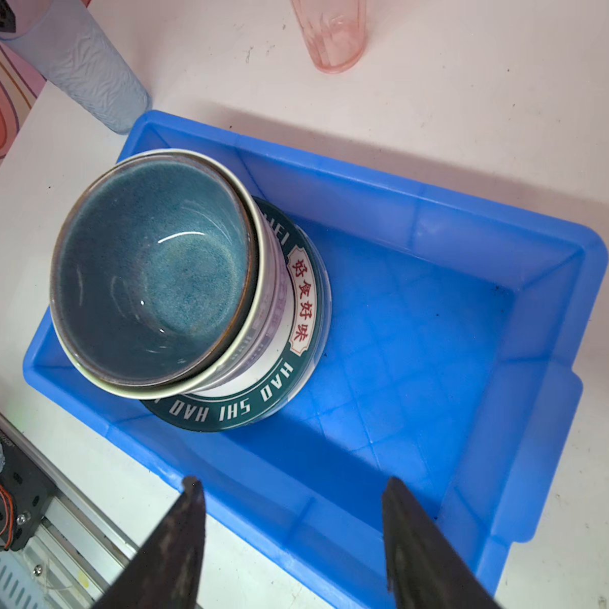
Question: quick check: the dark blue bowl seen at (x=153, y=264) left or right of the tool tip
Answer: I'm going with left.

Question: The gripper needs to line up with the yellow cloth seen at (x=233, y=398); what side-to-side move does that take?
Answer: This image doesn't seem to have a yellow cloth in it.

